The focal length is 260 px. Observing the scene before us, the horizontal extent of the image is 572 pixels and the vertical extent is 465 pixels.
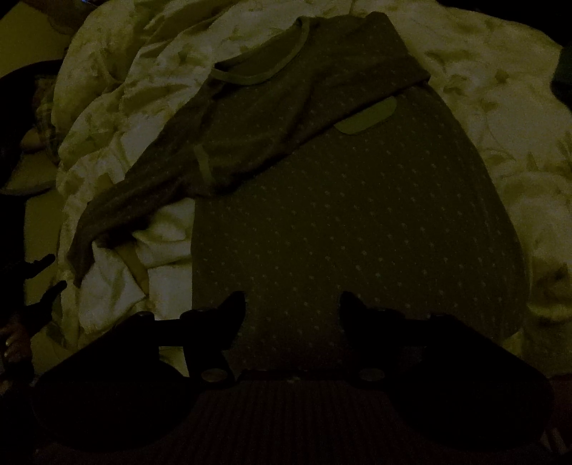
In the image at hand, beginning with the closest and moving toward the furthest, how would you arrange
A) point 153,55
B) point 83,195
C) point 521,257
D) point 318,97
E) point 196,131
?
point 521,257, point 318,97, point 196,131, point 153,55, point 83,195

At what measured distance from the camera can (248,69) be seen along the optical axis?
29.7cm

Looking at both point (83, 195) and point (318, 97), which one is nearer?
point (318, 97)

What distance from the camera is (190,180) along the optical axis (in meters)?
0.298

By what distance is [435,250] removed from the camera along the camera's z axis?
19.3 cm

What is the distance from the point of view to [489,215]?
0.594 ft

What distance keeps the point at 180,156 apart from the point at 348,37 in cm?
25.4

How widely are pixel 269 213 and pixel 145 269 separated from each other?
212 millimetres

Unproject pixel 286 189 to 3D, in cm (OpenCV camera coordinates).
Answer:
(-0.6, -4.1, 26.0)

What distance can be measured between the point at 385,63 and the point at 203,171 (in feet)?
0.772

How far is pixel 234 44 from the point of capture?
319 millimetres

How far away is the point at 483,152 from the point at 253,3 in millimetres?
399

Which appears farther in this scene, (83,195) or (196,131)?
(83,195)

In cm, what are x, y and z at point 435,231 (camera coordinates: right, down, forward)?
(11.6, 0.0, 19.6)

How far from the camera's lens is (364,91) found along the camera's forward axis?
0.234m

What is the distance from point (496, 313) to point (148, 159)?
0.446 meters

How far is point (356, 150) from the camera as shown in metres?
0.237

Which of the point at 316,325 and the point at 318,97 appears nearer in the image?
the point at 316,325

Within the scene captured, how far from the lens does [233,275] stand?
0.853 feet

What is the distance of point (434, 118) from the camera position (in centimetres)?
21.6

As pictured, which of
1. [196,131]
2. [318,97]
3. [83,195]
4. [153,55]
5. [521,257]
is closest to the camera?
[521,257]

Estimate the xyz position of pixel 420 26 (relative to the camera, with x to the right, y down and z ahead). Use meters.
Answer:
(0.175, -0.281, 0.253)

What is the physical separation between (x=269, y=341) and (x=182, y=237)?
17.6cm
